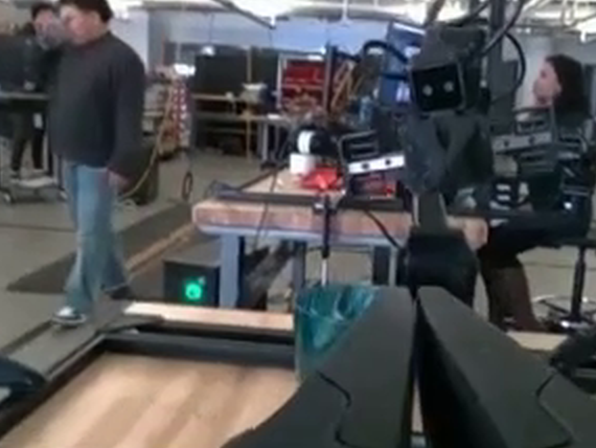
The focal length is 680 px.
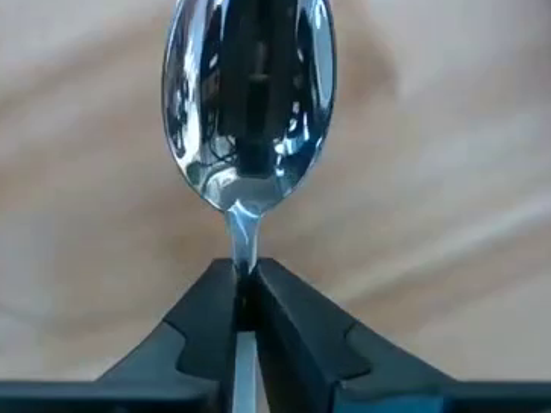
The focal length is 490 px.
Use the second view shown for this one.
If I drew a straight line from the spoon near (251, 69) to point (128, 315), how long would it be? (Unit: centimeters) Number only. 7
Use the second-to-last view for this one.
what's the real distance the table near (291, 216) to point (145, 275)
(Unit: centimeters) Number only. 225
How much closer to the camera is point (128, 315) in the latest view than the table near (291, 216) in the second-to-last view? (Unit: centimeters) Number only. 162
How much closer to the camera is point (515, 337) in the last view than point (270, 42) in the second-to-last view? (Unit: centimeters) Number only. 518
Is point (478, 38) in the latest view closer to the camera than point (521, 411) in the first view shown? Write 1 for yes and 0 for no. 0
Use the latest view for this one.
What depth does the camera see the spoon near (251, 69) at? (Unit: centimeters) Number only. 10
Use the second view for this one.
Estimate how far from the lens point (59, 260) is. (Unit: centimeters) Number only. 12
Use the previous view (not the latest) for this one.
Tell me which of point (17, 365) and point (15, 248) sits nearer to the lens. point (17, 365)
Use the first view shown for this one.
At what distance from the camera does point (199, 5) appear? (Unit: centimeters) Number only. 531
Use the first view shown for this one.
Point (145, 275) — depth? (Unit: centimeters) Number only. 383
